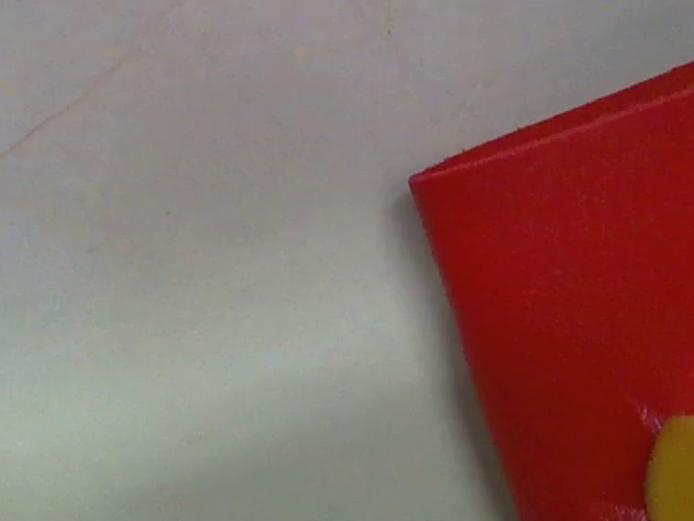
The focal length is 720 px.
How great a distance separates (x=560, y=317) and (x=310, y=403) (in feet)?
0.12

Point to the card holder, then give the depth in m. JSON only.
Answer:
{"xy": [662, 299], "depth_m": 0.100}

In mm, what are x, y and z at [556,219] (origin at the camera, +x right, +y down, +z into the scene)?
(27, -6, 97)

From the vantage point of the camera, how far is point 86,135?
9.4 centimetres

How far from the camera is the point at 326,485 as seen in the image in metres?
0.11

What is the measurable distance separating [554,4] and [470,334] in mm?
48

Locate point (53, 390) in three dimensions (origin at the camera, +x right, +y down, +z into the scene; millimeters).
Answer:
(-41, 18, 98)

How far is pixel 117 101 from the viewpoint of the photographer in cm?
9.4

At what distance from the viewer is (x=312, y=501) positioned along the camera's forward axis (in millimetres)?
107

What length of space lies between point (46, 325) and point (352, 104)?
0.05m

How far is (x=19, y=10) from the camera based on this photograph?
9.0cm

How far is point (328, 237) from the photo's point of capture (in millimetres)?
101

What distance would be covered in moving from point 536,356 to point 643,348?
1.4cm

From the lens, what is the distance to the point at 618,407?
3.99 inches

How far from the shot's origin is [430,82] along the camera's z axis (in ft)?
0.33
